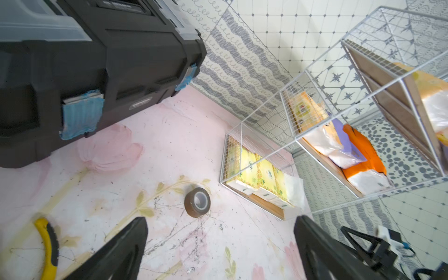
the tape roll forward distance from tips along the approach axis:
19.1 centimeters.
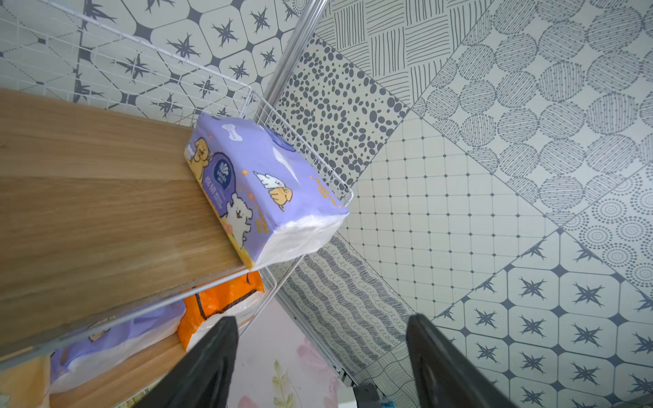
the purple pack at (280, 211) forward distance from tips along the approach axis:
7.6 centimeters.
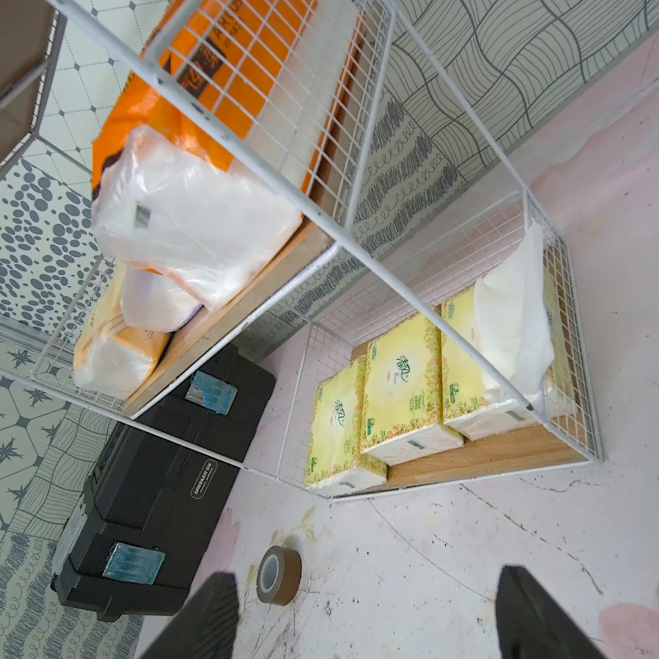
the brown tape roll forward distance from tips along the approach axis:
25.6 centimeters.
